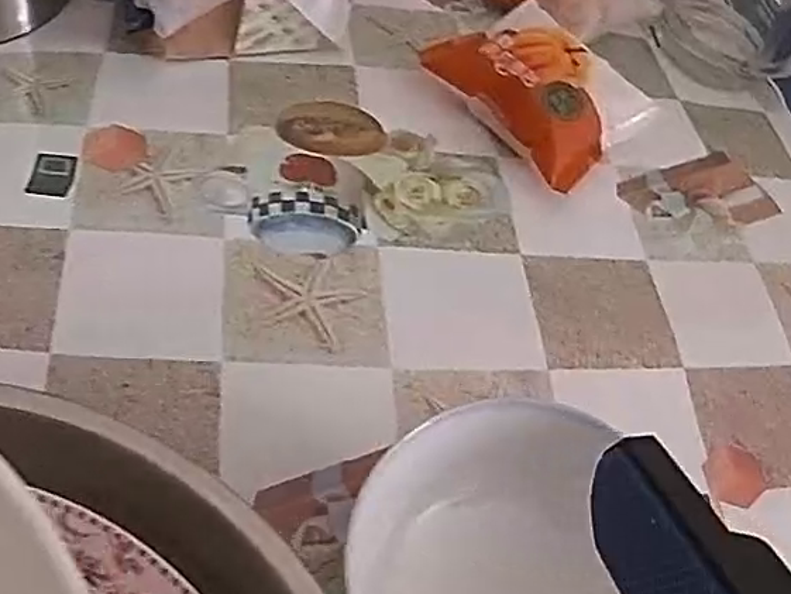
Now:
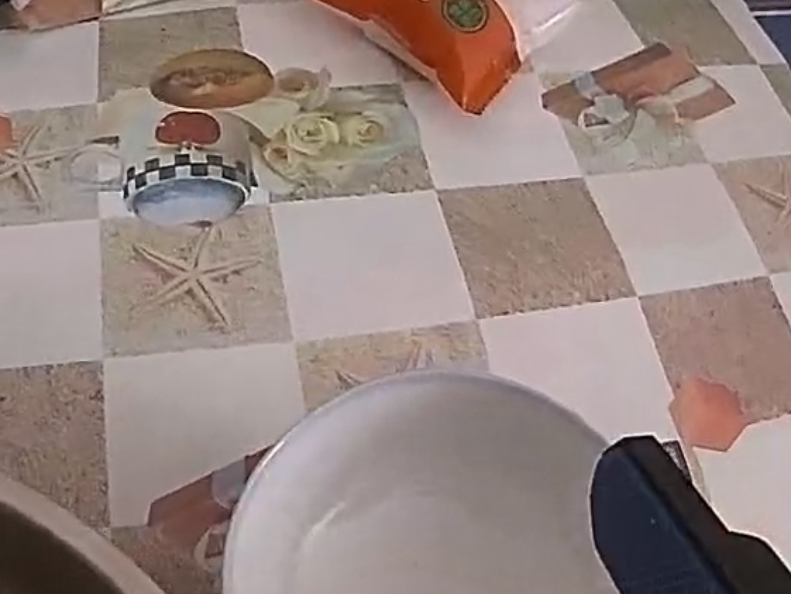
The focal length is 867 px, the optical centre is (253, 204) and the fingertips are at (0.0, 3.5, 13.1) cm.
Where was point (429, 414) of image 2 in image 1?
[520, 435]
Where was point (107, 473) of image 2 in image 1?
[219, 462]
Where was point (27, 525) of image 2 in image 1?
[179, 487]
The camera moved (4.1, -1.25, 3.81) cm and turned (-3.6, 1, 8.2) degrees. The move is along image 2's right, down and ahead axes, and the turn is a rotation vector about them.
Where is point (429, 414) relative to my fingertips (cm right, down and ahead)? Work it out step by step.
Same point in image 1: (520, 435)
Lens distortion: too large to triangulate
Estimated depth ≈ 23.0 cm
Right of the camera ≈ 4.8 cm
Down from the camera ≈ 5.7 cm
From the fingertips = (right, down, depth) - fingertips = (4.8, 5.7, 23.0) - (0.0, 3.5, 13.1) = (4.8, 2.2, 9.9) cm
Would closing now pinch that exact spot? no
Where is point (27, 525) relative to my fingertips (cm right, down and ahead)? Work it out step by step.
Same point in image 1: (179, 487)
Lens distortion: too large to triangulate
Estimated depth ≈ 19.8 cm
Right of the camera ≈ -5.6 cm
Down from the camera ≈ 7.9 cm
From the fingertips = (right, down, depth) - fingertips = (-5.6, 7.9, 19.8) - (0.0, 3.5, 13.1) = (-5.6, 4.4, 6.7) cm
Would closing now pinch that exact spot? no
